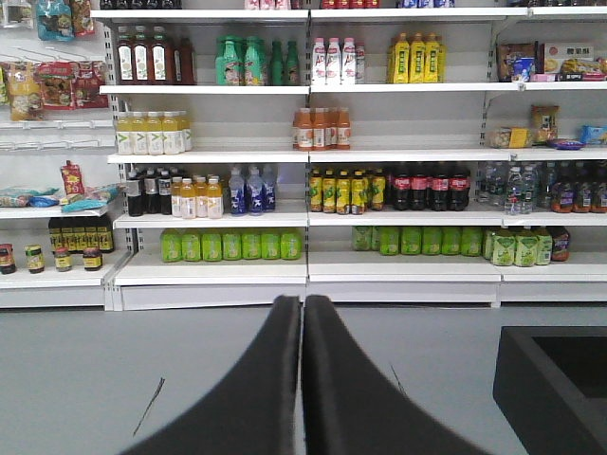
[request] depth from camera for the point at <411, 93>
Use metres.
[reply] Estimated at 2.25 m.
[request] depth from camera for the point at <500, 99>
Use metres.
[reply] Estimated at 2.28 m.
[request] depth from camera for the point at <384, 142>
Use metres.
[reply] Estimated at 2.33 m.
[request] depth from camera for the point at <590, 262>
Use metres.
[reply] Estimated at 2.27 m.
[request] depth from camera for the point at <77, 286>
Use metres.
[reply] Estimated at 2.11 m.
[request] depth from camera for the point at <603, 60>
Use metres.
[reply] Estimated at 2.15 m.
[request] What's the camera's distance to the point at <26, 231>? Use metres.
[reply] Roughly 2.42 m from the viewpoint.
